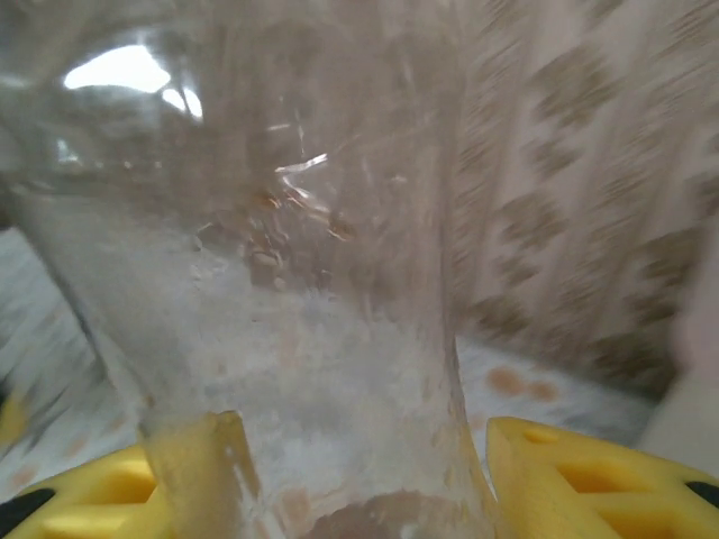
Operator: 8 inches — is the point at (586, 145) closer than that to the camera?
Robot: Nope.
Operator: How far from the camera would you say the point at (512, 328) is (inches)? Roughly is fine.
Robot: 21 inches.
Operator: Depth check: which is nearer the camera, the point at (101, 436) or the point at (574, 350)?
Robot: The point at (101, 436).
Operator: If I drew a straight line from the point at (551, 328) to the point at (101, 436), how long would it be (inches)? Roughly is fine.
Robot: 19 inches.
